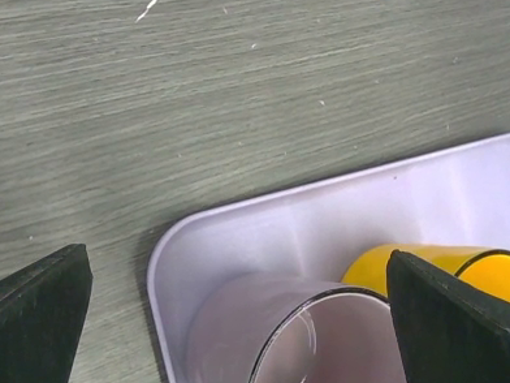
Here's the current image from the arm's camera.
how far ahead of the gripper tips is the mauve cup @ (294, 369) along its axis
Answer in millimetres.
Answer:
approximately 27 millimetres
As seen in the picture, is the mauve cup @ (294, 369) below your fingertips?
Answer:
yes
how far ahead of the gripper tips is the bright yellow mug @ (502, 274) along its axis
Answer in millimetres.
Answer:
approximately 53 millimetres
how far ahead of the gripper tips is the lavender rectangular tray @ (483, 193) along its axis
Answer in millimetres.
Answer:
approximately 152 millimetres
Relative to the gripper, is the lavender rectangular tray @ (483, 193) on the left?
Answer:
no
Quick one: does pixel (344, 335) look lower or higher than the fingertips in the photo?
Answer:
lower
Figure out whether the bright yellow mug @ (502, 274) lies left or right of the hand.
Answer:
right
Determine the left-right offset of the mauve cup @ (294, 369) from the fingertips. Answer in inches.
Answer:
1.2 inches to the right
